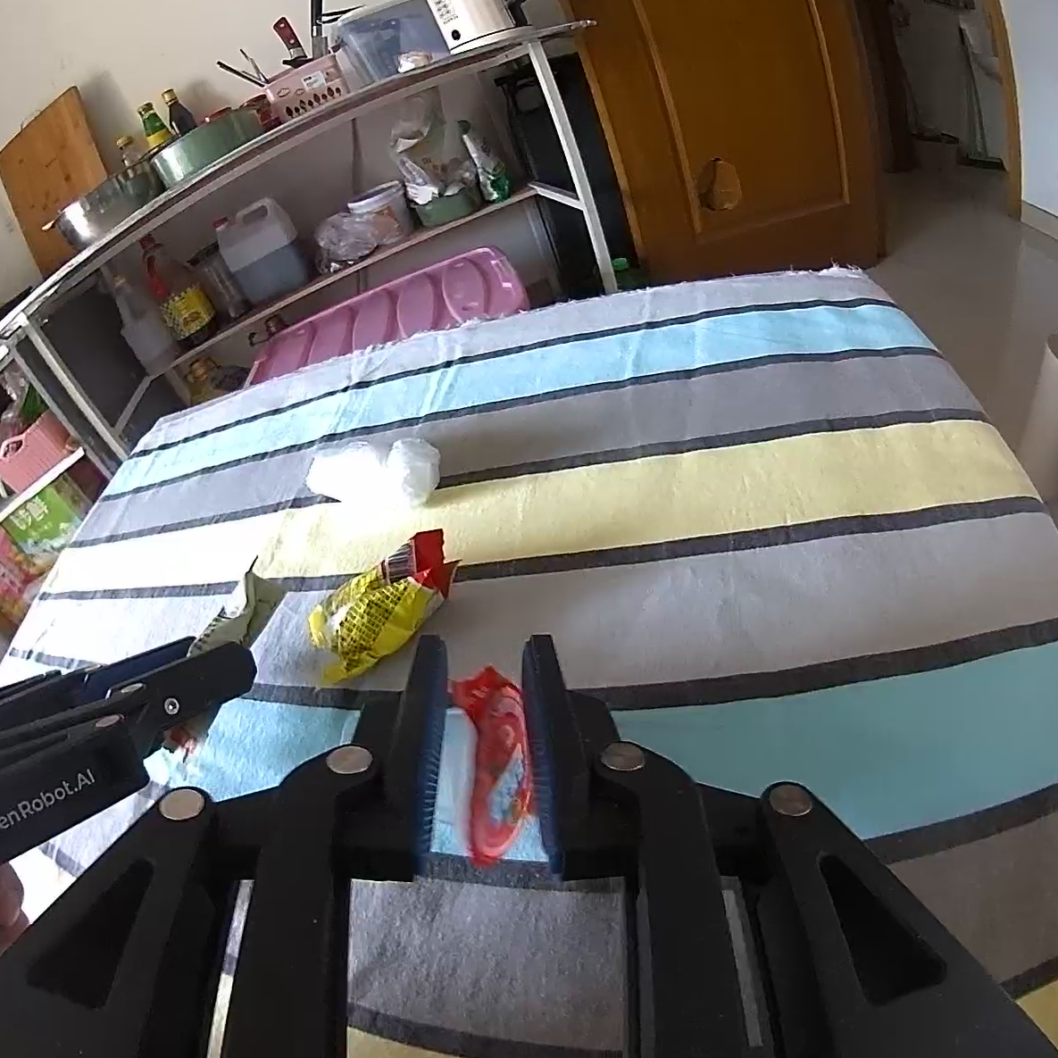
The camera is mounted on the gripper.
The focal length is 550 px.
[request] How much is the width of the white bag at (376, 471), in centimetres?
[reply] 2.7 cm
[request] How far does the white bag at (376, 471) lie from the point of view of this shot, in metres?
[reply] 0.227 m
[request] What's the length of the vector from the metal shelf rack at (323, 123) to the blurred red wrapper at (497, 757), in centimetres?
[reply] 93.4 cm
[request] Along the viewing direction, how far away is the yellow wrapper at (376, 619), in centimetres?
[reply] 17.3 cm
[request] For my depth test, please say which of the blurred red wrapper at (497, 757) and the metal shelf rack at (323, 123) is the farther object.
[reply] The metal shelf rack
